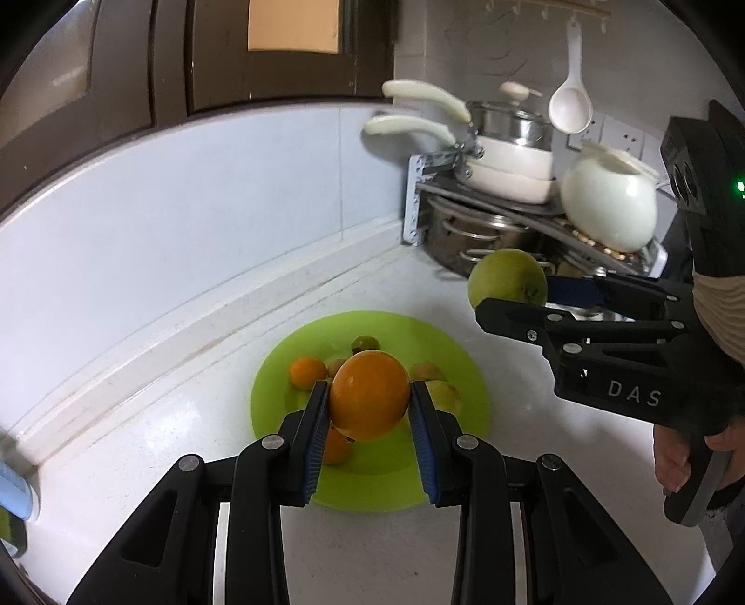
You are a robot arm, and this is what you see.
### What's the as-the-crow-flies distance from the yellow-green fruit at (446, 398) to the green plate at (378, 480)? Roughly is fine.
8 cm.

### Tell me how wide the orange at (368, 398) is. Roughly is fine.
3 cm.

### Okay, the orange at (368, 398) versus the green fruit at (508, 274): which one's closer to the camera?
The orange.

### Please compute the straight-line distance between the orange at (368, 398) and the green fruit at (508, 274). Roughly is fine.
10 cm.

